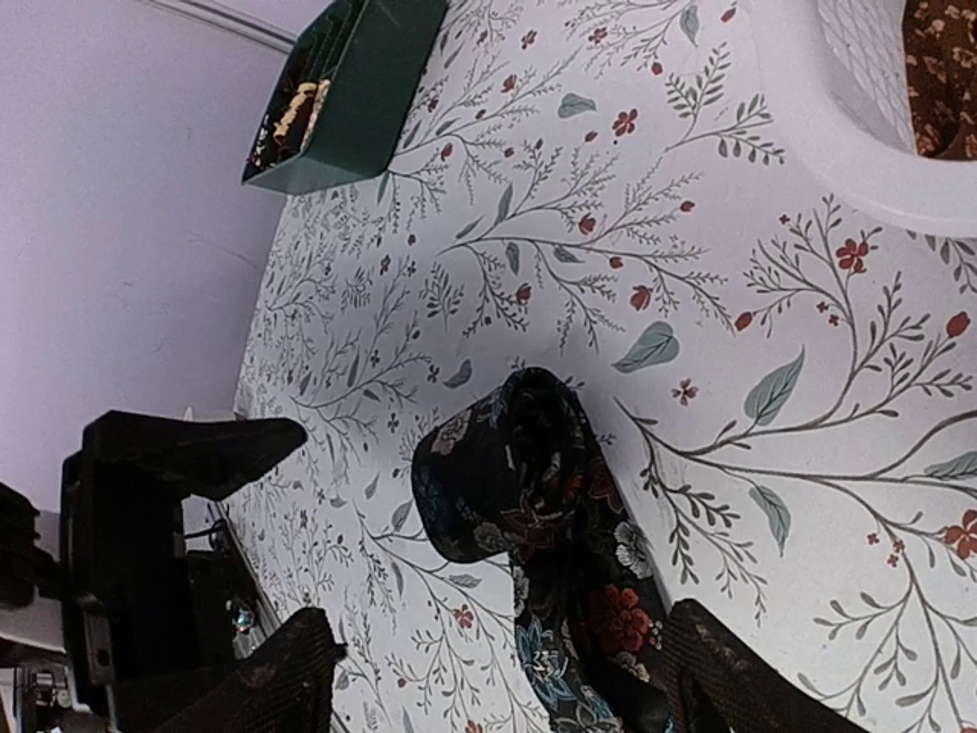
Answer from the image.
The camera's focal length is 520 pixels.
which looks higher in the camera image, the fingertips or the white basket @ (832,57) The white basket @ (832,57).
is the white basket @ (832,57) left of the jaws No.
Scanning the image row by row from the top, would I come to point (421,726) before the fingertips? No.
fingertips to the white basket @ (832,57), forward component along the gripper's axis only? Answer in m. 0.040
